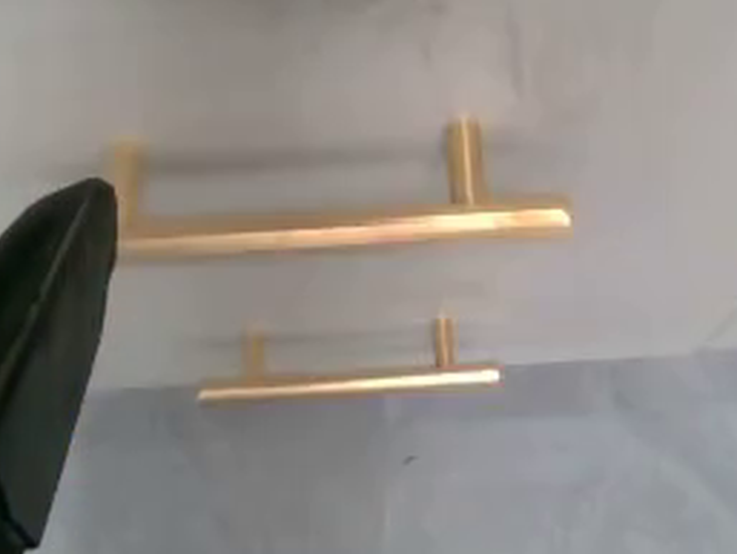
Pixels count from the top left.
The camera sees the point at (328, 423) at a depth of 0.706 meters.
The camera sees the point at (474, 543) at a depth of 0.672 meters.
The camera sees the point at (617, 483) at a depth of 0.674 meters.
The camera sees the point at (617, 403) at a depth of 0.682 meters.
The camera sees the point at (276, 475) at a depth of 0.703 meters.
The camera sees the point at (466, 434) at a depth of 0.696 meters.
